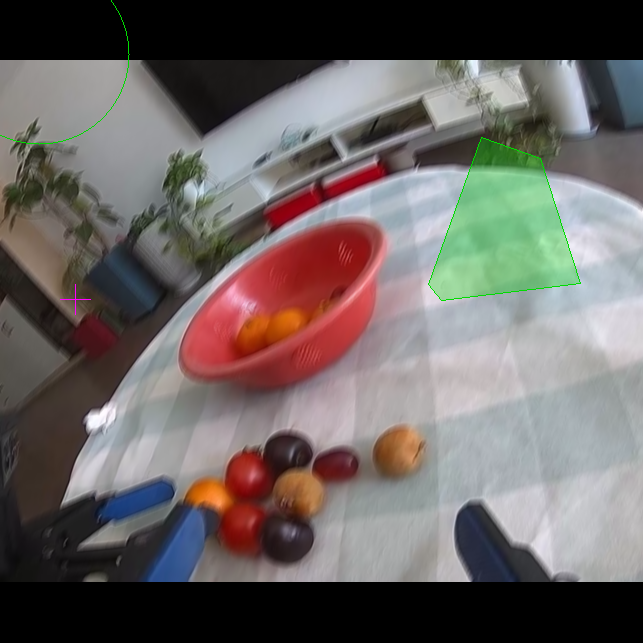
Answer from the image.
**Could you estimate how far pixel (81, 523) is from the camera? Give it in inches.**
Looks like 7.6 inches.

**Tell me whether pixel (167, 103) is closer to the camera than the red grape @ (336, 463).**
no

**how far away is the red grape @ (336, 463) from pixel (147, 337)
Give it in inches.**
approx 91.5 inches

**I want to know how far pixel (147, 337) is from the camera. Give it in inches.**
Approximately 88.6 inches.

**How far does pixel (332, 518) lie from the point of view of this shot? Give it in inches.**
The depth is 7.4 inches.

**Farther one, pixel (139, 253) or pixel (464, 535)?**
Probably pixel (139, 253).

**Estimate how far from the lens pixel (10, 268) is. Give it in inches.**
The camera is 96.2 inches from pixel (10, 268).

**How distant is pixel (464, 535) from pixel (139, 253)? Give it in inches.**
Around 97.5 inches, point to point.

